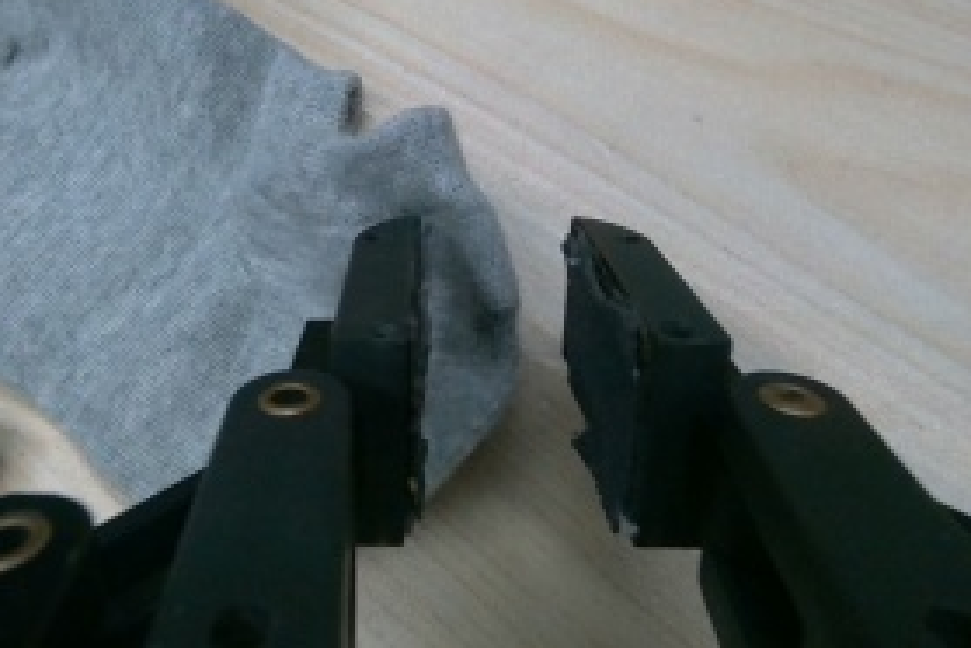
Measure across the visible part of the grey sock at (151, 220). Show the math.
Real size ≈ 7.3 cm
Edge pixels: (55, 416), (249, 23)
Size in the image = √((249 - 55)² + (416 - 23)²) = 438 px
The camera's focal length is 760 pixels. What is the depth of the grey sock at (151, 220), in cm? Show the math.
Depth = focal length · real size / size in the image = 760 · 7.3 / 438 = 12.7 cm
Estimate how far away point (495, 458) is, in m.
0.114
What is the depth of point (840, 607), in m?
0.048
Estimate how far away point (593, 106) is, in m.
0.140
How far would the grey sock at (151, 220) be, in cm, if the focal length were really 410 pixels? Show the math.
Depth = focal length · real size / size in the image = 410 · 7.3 / 438 = 6.8 cm
